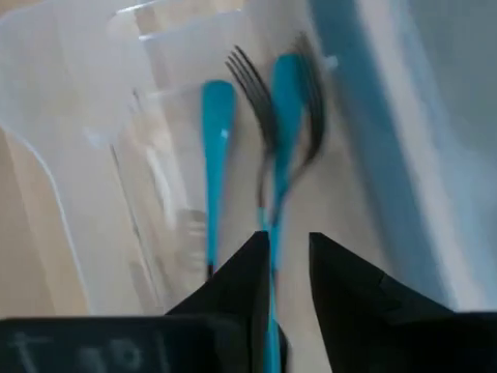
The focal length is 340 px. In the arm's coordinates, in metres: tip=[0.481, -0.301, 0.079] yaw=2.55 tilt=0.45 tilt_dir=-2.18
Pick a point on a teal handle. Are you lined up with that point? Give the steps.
Teal handle: at (218, 96)
Going straight down, the gripper lands at: (279, 232)
Gap right in the picture ≈ -0.032 m
Gap up in the picture ≈ 0.071 m
Picture right, in the arm's axes = (cos(yaw), sin(yaw)) = (cos(2.55), sin(2.55)) = (-0.830, 0.558)
Picture up, in the arm's axes = (-sin(yaw), cos(yaw)) = (-0.558, -0.830)
Move = gap right * picture right + gap up * picture up = -0.032 * (-0.830, 0.558) + 0.071 * (-0.558, -0.830) = (-0.013, -0.077) m
Goal = tip + move = (0.481, -0.301) + (-0.013, -0.077) = (0.468, -0.378) m
Distance to move = sqrt((-0.013)^2 + (-0.077)^2) = 0.078 m
Lined up (within 0.02 m)? 0.078 >= 0.02, so no
